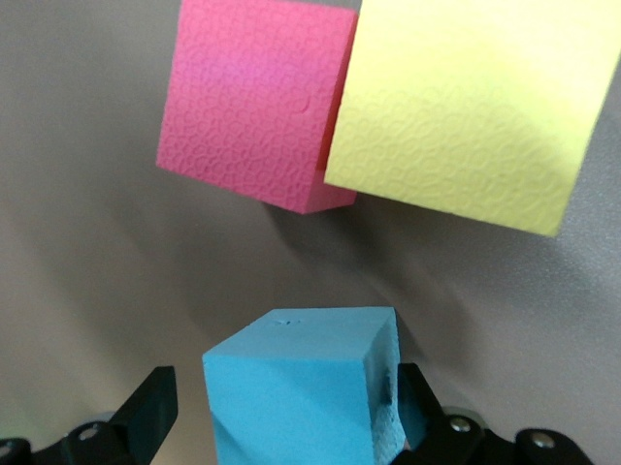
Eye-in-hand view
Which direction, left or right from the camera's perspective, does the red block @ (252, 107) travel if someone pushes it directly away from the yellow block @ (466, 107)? left
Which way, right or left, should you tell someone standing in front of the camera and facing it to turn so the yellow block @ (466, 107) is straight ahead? left
